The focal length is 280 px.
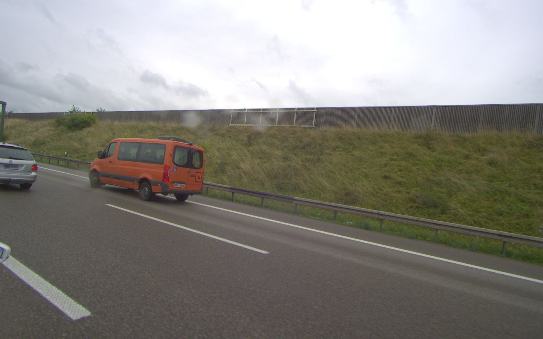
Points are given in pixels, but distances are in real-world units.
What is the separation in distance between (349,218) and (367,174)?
6.09 m

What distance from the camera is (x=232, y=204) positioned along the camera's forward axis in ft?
45.1

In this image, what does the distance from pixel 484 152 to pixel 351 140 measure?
8.57 meters

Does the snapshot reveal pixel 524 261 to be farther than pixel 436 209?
No

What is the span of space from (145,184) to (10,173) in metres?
3.80

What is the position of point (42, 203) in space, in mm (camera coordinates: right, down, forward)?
(-6323, 700, 7663)

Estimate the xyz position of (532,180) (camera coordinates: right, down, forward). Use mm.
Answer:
(13549, 165, 14538)

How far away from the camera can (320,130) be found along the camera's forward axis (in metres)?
24.9

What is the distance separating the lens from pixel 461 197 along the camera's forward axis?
1448 cm

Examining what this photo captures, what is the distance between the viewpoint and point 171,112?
3783 cm

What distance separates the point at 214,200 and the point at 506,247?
39.7ft

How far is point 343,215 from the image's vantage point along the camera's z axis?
43.0 ft

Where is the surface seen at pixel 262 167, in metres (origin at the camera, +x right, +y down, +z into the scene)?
(-0.79, -0.72, 21.33)

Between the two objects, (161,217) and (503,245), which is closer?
(161,217)

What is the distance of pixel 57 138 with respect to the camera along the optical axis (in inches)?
1683

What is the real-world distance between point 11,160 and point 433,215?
54.8ft

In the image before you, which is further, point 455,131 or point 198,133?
point 198,133

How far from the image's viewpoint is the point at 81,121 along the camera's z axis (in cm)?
4393

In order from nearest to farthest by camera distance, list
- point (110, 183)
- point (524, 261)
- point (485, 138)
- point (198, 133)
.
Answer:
1. point (524, 261)
2. point (110, 183)
3. point (485, 138)
4. point (198, 133)

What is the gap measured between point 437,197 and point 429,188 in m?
0.95

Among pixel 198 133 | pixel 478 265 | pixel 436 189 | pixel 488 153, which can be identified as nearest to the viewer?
pixel 478 265

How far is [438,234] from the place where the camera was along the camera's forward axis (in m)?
10.5

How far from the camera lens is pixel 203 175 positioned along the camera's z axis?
1032 cm
